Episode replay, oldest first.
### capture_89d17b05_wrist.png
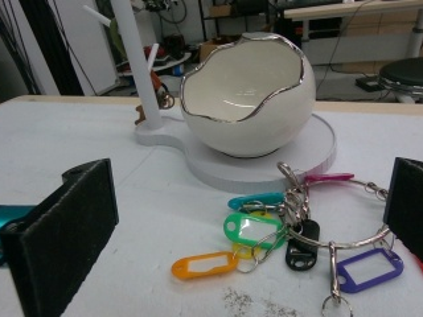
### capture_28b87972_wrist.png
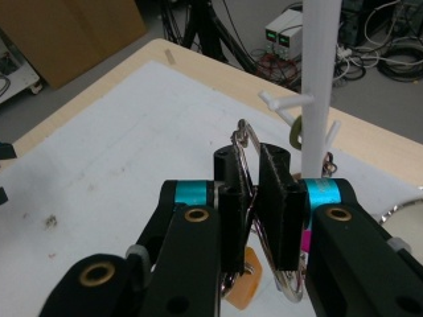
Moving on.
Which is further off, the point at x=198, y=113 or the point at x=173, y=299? I think the point at x=198, y=113.
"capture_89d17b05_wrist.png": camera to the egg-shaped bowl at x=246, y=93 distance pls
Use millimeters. Estimated at 331 millimetres.
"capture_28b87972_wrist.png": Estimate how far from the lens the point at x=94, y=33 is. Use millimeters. Estimated at 1801 millimetres.
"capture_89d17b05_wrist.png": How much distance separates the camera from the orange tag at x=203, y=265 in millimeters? Maybe 207 millimetres.
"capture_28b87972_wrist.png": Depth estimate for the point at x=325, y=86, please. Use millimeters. Estimated at 186 millimetres.
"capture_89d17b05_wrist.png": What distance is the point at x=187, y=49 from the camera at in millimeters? Close to 3227 millimetres.
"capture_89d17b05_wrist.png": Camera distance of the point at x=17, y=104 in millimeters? It's about 626 millimetres away.
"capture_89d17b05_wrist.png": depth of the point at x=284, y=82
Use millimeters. The camera is 298 millimetres from the point at x=284, y=82.
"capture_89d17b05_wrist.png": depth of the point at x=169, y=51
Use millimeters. Somewhere near 3035 millimetres.
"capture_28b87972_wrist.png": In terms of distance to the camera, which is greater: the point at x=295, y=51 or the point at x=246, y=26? The point at x=246, y=26 is further.
